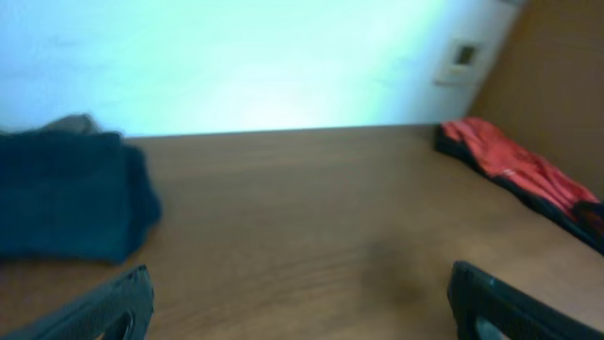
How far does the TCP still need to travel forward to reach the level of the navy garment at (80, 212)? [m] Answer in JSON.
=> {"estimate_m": 0.220}
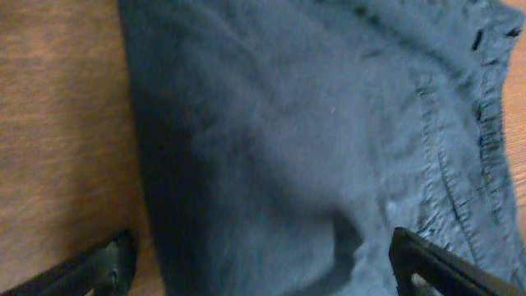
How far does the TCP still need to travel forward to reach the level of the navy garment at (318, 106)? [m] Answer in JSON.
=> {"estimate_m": 0.064}
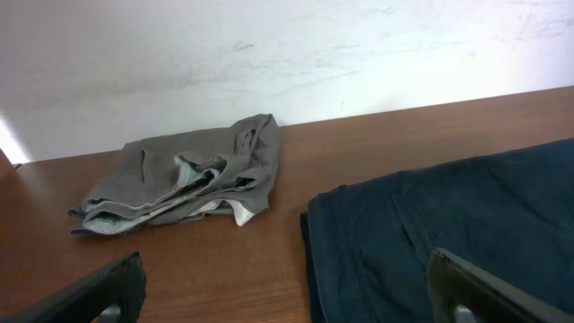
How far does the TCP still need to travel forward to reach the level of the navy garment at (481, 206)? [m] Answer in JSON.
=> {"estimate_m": 0.197}
